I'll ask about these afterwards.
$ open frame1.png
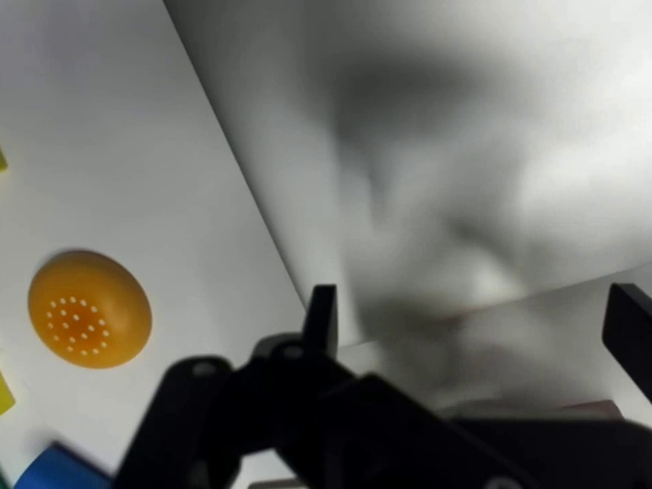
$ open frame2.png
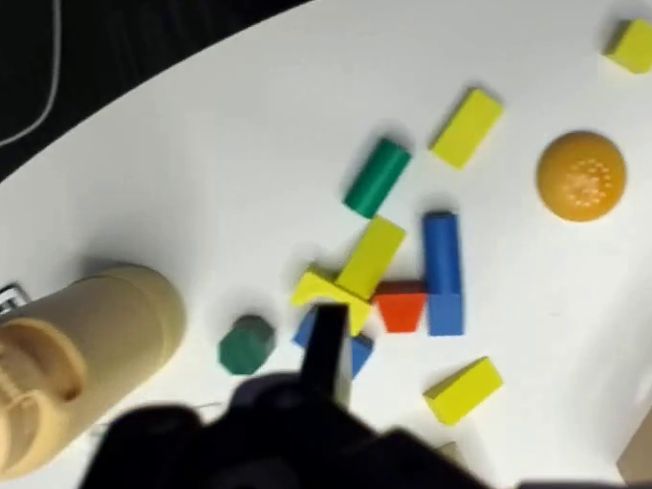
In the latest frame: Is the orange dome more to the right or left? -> Right.
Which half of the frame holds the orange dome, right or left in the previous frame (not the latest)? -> Left.
